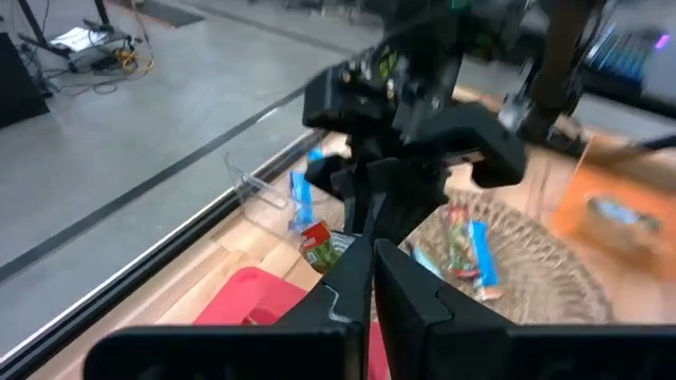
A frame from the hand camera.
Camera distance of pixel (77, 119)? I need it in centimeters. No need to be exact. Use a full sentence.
Pixel (77, 119) is at a depth of 213cm.
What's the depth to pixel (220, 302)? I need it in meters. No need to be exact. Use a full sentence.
Pixel (220, 302) has a depth from the camera of 0.34m.
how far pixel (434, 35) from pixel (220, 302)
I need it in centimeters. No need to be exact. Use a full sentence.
Measured in 3D, the distance from pixel (434, 35) to pixel (220, 302) is 31cm.
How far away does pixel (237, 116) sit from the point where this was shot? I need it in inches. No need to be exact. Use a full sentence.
From the lens, pixel (237, 116) is about 89in away.
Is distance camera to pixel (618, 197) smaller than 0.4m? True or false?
false
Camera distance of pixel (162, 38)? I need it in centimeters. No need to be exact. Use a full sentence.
Pixel (162, 38) is at a depth of 305cm.
